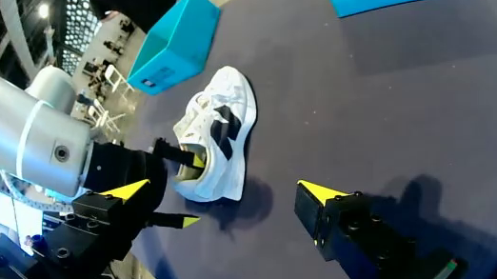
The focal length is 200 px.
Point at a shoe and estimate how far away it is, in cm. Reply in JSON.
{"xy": [218, 120], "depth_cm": 34.7}
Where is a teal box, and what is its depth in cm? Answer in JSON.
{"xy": [174, 52], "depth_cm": 54.0}
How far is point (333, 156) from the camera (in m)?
0.25
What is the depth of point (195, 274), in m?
0.32
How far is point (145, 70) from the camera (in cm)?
65.4
